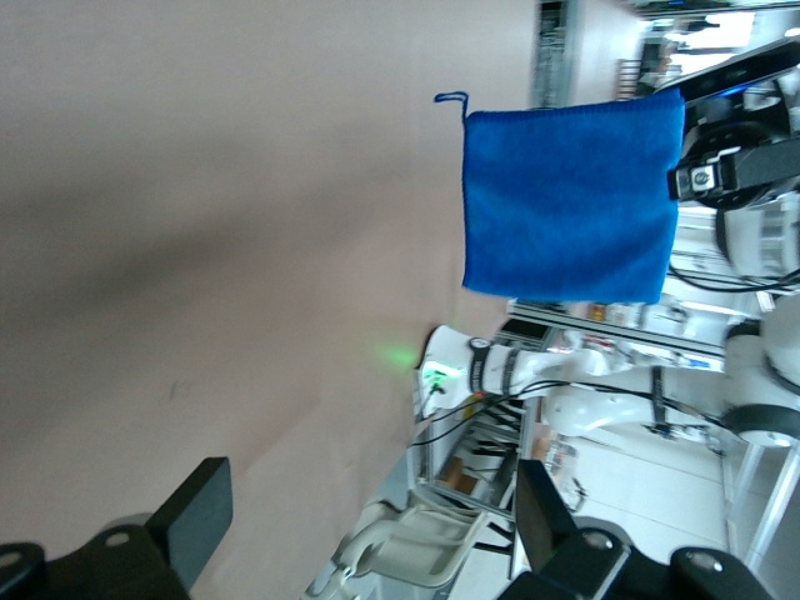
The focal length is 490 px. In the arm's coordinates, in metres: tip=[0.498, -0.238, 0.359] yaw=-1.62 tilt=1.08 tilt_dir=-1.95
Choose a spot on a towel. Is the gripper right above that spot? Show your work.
Towel: pixel (570, 213)
Going straight down, the gripper lands: left of the picture
Error right in the picture ≈ 0.206 m
Error up in the picture ≈ 0.058 m
Picture right, in the arm's axes = (cos(yaw), sin(yaw)) = (cos(-1.62), sin(-1.62)) = (-0.049, -0.999)
Picture up, in the arm's axes = (-sin(yaw), cos(yaw)) = (0.999, -0.049)
Move = error right × picture right + error up × picture up = 0.206 × (-0.049, -0.999) + 0.058 × (0.999, -0.049) = (0.048, -0.209) m
New position = tip + move = (0.498, -0.238) + (0.048, -0.209) = (0.546, -0.447) m
Length of the move = √(0.048² + (-0.209)²) = 0.214 m
Lined up (within 0.02 m)? 0.214 ≥ 0.02, so no
